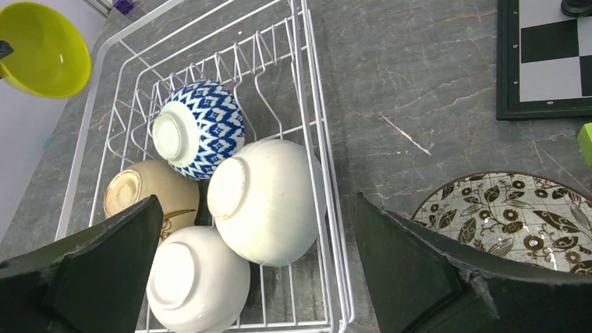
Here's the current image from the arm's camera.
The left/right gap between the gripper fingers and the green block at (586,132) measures 23.1 centimetres right.
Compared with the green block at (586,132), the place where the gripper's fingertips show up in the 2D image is lower.
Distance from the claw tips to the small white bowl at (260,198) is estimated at 11.6 centimetres.
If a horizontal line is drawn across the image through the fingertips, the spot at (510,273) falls below it.
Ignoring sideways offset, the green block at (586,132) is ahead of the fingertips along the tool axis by 8.5 centimetres.
